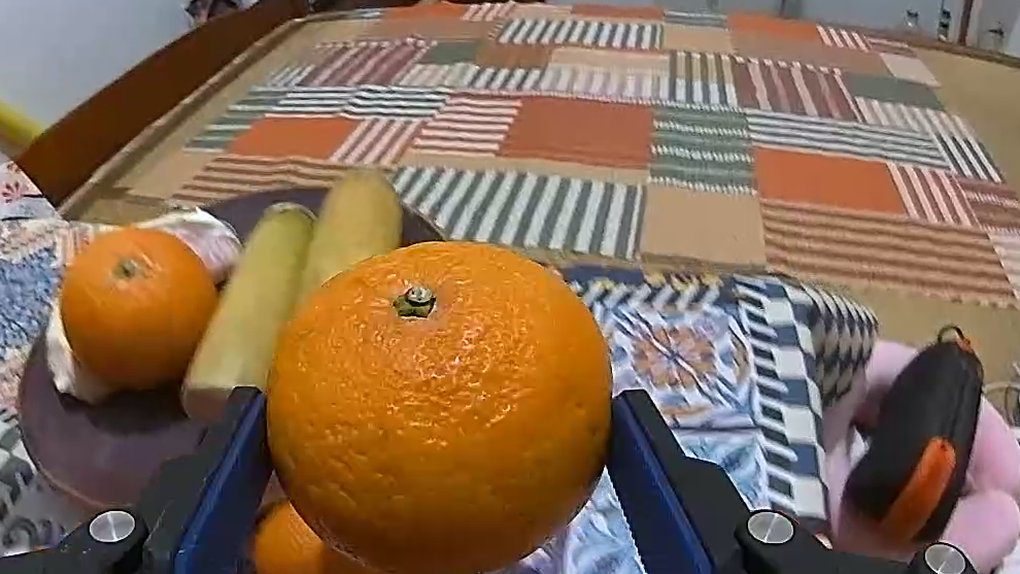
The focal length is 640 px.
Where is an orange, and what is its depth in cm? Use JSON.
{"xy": [439, 387], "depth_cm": 9.3}
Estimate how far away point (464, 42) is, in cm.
107.1
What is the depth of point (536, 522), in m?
0.094
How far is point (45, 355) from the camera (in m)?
0.243
